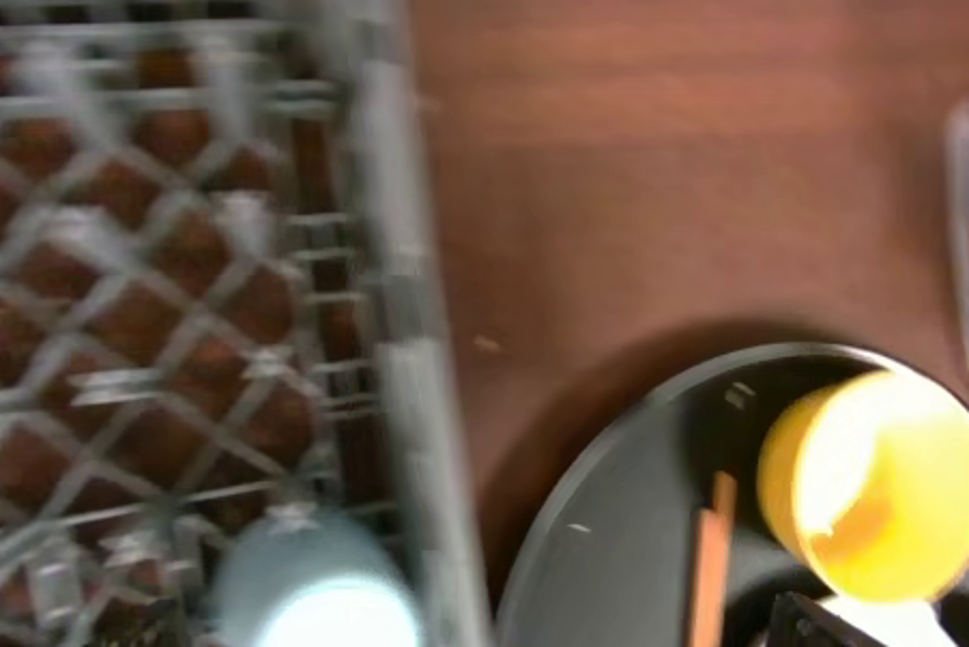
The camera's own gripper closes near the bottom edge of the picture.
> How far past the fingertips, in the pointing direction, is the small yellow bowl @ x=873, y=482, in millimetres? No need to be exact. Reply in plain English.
Counting only the direction the gripper points, the small yellow bowl is ahead of the jaw tips by 267 millimetres.
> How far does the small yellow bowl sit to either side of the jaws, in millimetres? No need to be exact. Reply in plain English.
The off-center distance of the small yellow bowl from the gripper centerline is 226 millimetres right.
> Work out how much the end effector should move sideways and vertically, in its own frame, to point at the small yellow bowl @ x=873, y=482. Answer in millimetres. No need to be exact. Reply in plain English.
In the gripper frame, pointing the fingers straight at the small yellow bowl @ x=873, y=482 calls for a shift of 226 millimetres right and 154 millimetres down.
